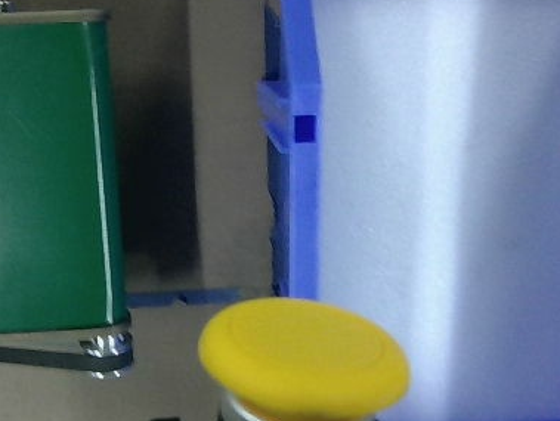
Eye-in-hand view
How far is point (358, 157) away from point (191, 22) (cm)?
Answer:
11.6 centimeters
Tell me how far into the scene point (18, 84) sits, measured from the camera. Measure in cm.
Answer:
30.5 centimeters
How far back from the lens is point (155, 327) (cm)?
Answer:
41.8 centimeters
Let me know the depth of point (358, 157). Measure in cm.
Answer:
37.0 centimeters
